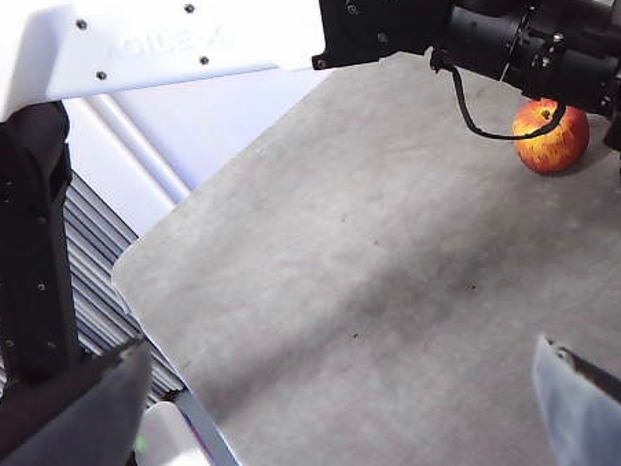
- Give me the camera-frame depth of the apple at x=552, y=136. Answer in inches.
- 21.8 inches
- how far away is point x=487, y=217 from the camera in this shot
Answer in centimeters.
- 60.3 centimeters
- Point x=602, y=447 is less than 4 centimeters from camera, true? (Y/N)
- N
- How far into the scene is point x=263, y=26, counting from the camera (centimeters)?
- 33.0 centimeters
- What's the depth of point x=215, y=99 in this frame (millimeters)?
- 1603 millimeters
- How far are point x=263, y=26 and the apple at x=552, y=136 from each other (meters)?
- 0.335 meters
